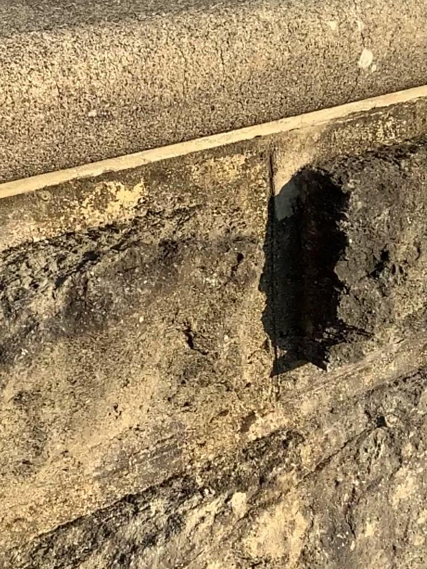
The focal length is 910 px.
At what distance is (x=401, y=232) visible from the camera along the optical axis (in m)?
1.32

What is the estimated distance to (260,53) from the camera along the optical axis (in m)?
1.02

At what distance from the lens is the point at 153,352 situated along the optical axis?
1.10m

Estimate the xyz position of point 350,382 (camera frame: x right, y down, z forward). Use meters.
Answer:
(0.22, 0.16, 1.49)

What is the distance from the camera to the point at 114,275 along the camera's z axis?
1020mm

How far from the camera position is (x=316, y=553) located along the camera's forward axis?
1.44 m

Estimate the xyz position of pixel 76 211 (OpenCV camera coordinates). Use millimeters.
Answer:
(-167, -89, 1101)

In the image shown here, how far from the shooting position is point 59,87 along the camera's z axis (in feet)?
2.95

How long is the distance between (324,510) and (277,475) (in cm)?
12

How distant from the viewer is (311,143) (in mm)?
1282

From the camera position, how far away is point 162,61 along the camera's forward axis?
3.14 feet

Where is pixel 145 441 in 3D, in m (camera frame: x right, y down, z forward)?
(-0.10, 0.22, 1.27)

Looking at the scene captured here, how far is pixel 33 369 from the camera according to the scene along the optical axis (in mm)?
964
